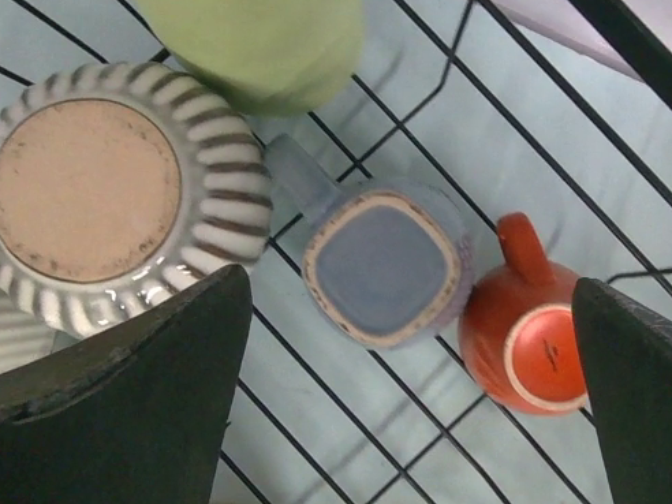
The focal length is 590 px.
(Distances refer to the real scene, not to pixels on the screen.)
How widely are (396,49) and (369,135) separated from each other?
1.83 inches

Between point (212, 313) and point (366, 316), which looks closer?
point (212, 313)

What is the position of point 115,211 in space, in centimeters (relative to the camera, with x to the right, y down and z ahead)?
(-6.9, -1.3, 19.6)

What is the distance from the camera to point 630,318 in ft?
0.347

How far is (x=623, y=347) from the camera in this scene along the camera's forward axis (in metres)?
0.107

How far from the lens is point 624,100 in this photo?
0.918 feet

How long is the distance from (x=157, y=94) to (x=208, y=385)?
11.5 cm

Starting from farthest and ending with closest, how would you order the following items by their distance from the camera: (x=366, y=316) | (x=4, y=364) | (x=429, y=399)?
(x=429, y=399) > (x=4, y=364) > (x=366, y=316)

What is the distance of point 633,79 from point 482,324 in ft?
0.526

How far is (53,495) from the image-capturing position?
3.05 inches

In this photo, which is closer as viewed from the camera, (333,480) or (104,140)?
(104,140)

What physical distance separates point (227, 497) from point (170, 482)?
0.190 meters

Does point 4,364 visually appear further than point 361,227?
Yes

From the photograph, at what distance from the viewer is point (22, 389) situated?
85 mm

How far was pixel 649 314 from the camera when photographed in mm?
107

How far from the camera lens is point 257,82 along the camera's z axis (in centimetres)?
22.0

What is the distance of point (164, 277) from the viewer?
0.201 meters

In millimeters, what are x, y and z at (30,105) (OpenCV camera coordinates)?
(-99, -48, 204)

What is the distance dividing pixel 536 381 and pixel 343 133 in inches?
6.01

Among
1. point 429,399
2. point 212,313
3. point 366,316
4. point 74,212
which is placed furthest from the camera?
point 429,399

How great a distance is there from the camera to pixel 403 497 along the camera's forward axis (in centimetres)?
27.4

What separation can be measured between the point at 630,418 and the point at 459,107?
21.0 centimetres

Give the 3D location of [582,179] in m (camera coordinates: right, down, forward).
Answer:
(0.124, -0.036, 0.280)
